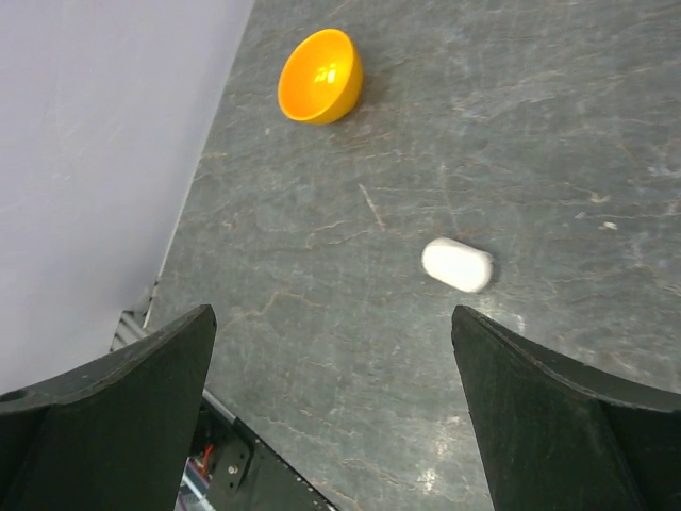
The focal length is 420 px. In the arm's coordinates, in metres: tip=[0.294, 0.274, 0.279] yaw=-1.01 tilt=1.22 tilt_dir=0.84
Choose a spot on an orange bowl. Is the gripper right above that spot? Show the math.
Orange bowl: at (320, 80)
Going straight down, the gripper lands at: (520, 344)
Error right in the image ≈ -0.189 m
Error up in the image ≈ 0.330 m
Image right, in the arm's axes = (cos(yaw), sin(yaw)) = (cos(-1.01), sin(-1.01)) = (0.532, -0.847)
Image up, in the arm's axes = (-sin(yaw), cos(yaw)) = (0.847, 0.532)
Move = error right * image right + error up * image up = -0.189 * (0.532, -0.847) + 0.330 * (0.847, 0.532) = (0.179, 0.336) m
Goal = tip + move = (0.294, 0.274) + (0.179, 0.336) = (0.473, 0.610) m
Length of the move = sqrt(0.179^2 + 0.336^2) = 0.381 m
Lined up (within 0.02 m)? 0.381 >= 0.02, so no
